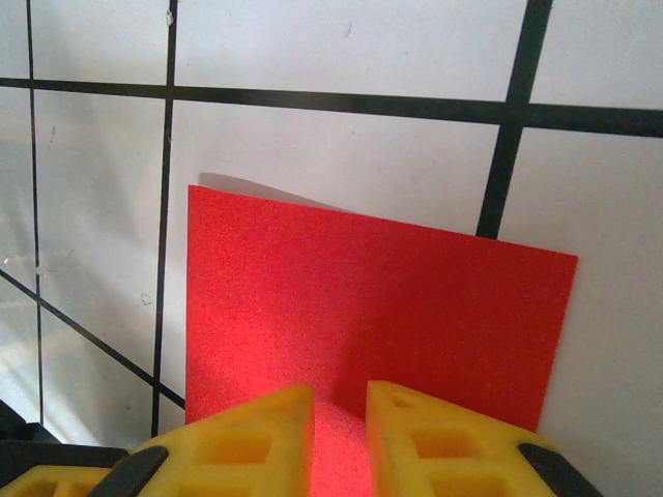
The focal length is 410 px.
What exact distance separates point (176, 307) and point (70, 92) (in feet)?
0.321

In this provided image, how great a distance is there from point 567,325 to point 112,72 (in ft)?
0.509

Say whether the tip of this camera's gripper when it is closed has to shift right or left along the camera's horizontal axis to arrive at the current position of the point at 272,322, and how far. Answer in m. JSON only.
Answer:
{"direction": "left", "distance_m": 0.017}

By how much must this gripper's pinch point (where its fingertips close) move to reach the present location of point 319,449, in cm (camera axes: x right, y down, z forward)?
(-0.5, 1.6, 1.1)

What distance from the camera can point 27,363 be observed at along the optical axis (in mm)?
219

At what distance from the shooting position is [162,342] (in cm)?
14.2

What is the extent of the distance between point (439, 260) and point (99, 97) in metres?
0.137

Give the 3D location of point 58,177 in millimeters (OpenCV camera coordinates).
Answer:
(-116, -32, 173)

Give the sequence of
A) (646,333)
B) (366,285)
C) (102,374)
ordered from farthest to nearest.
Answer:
(102,374) > (366,285) > (646,333)

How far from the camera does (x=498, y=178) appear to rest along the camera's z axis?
7.4 centimetres

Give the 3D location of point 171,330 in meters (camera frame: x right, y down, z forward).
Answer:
(-0.054, 0.026, 0.138)

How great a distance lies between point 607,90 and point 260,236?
0.078m

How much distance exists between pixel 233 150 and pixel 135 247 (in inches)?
2.38

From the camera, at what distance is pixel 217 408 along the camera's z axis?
126 millimetres

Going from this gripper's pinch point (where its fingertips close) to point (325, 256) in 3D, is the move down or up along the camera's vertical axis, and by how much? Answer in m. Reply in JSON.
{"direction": "up", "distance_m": 0.034}

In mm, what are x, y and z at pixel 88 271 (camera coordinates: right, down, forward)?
(-100, 8, 167)

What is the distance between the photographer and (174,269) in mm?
133

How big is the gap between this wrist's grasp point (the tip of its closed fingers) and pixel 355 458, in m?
0.016

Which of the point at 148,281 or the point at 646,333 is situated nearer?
the point at 646,333

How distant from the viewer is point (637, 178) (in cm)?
6.2

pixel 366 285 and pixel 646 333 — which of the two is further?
pixel 366 285

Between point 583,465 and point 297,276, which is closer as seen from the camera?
point 583,465

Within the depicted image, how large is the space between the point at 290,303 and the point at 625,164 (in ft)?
0.243

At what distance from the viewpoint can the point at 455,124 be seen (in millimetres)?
77

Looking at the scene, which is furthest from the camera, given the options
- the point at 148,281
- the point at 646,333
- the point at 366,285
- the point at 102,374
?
the point at 102,374

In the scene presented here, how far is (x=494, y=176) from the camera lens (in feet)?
0.242

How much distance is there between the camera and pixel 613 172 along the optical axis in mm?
64
